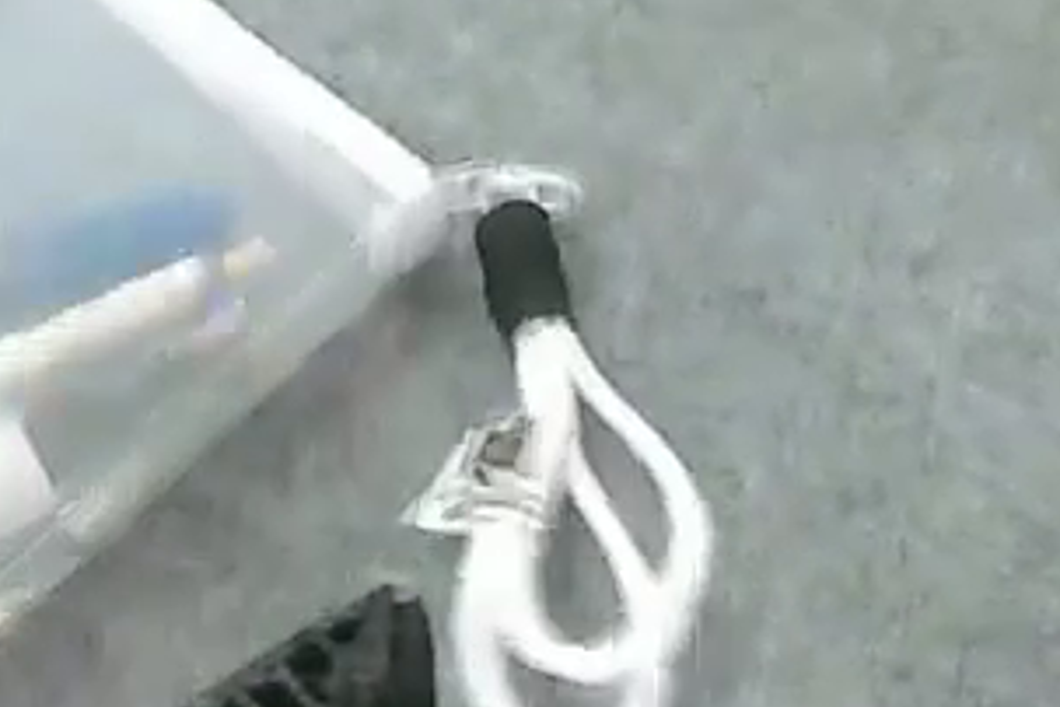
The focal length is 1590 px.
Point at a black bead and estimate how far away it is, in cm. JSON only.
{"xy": [519, 257], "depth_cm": 34.4}
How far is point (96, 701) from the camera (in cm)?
29.9
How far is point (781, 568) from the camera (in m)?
0.34
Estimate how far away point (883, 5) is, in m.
0.40
